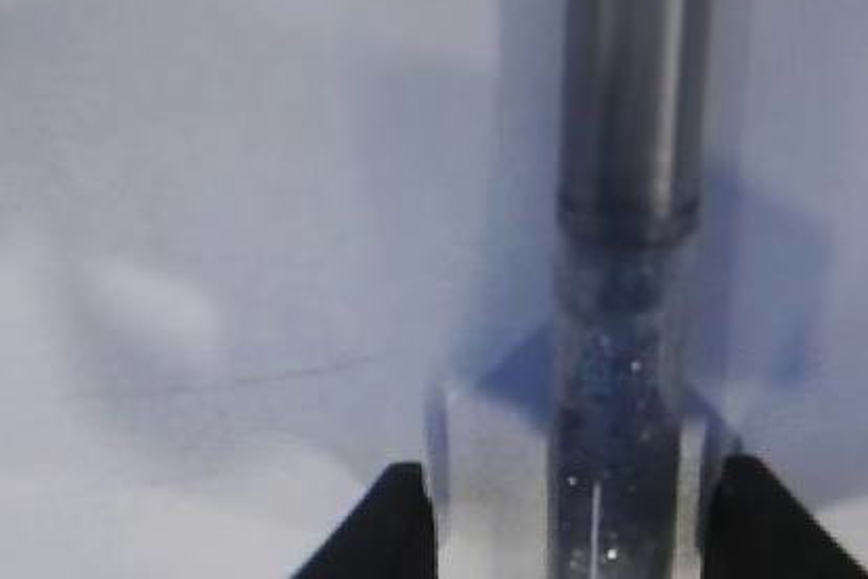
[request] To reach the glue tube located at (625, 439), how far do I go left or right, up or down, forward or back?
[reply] 0.006 m to the right, then 0.012 m up, then 0.008 m back
